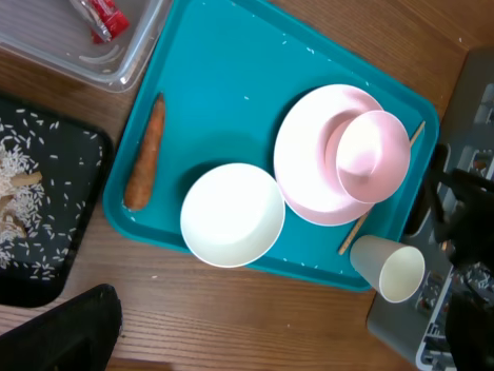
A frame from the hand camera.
Is the gripper located right or left of the white bowl at (233, 213) in the camera view?
right

Would the teal tray at (239, 60) be close enough for the gripper fingertips to reach if they can move at most 0.6 metres in a straight line?
yes

When the teal tray at (239, 60) is moved to the white bowl at (233, 213), is the motion up or down in the image?
down

